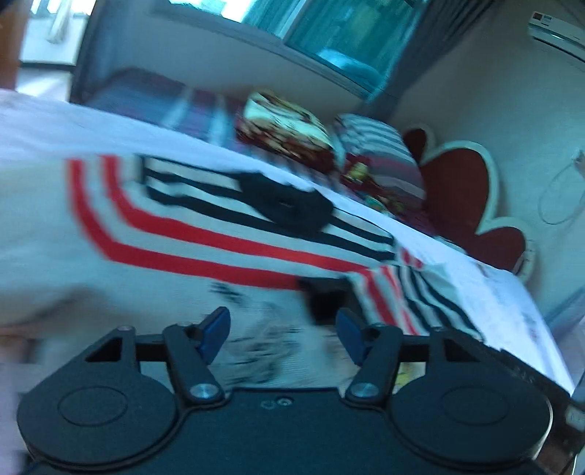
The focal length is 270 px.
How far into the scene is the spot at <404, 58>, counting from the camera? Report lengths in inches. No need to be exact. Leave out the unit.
53
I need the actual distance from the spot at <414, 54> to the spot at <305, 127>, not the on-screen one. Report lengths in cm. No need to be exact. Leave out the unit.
107
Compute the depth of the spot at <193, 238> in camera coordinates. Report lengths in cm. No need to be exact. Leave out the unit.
22
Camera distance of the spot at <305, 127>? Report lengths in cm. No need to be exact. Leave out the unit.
117
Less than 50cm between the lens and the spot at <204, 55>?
nope
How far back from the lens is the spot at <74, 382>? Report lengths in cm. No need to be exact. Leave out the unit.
5
